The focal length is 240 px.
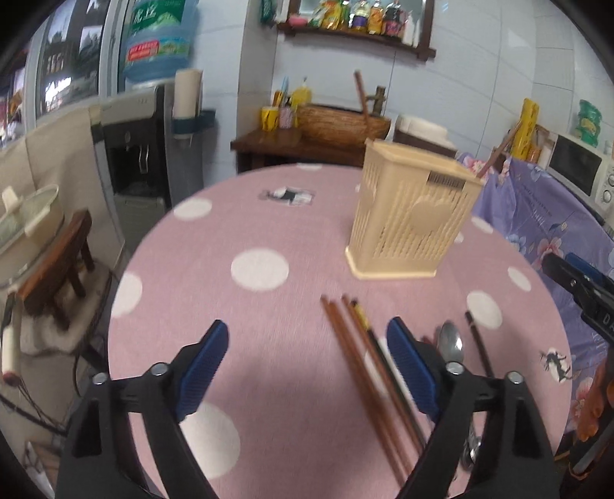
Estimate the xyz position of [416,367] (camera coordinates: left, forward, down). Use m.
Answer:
(-0.040, 0.073, 0.040)

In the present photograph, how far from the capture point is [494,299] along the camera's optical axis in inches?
11.17

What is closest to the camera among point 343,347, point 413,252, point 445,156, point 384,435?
point 384,435

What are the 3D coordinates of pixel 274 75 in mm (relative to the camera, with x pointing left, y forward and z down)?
(173, 945, -943)

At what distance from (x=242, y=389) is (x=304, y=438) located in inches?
2.61

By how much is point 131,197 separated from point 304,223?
788 millimetres

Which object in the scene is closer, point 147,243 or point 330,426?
point 330,426

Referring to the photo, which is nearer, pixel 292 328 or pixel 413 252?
pixel 292 328

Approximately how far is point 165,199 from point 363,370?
845 mm

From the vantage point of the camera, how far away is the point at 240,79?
67.5cm

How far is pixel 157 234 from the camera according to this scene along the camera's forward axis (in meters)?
0.31

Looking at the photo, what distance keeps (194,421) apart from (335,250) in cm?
27.1

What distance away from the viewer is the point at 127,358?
16.5cm

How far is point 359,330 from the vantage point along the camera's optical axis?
0.749 feet

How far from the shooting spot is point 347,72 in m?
0.89

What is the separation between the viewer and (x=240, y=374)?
182 mm

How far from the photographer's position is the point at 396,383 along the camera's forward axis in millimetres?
185

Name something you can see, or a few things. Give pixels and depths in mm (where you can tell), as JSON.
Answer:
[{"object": "cream slotted utensil holder", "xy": [413, 219], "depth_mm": 235}, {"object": "wooden stool", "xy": [58, 261]}, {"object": "pink dotted table", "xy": [269, 307], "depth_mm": 243}, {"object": "water dispenser", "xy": [146, 154]}]
